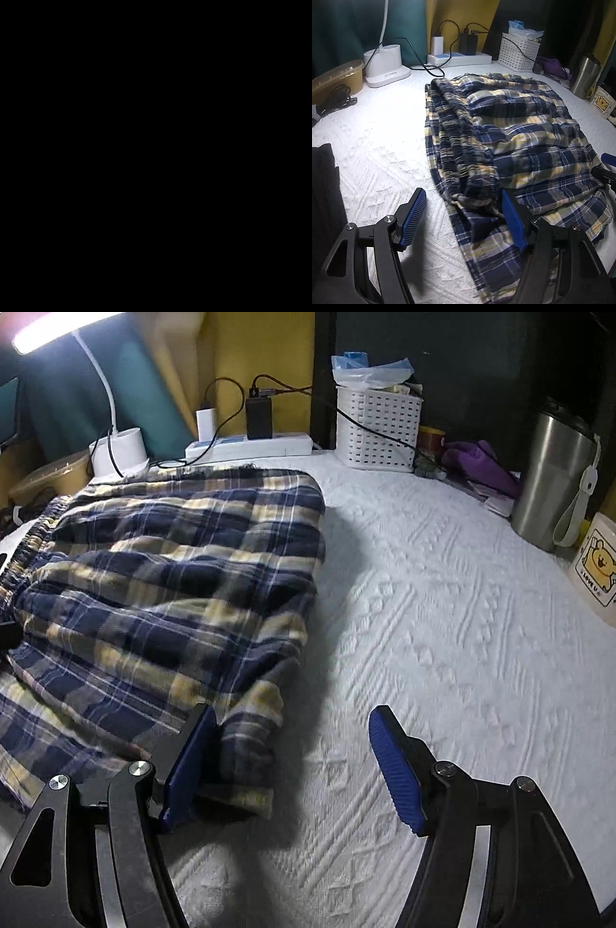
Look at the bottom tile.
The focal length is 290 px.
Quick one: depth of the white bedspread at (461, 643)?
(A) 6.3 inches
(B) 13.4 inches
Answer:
A
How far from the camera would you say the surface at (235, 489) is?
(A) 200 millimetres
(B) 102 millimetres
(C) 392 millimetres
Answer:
A
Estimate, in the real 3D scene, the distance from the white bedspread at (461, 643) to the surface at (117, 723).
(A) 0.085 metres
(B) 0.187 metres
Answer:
B
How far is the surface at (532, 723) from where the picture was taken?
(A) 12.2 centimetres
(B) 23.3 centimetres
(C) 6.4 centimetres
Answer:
A
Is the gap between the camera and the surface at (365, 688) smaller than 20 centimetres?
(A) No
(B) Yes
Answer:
B
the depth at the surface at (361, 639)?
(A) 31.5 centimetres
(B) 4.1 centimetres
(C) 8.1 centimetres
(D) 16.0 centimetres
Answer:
D
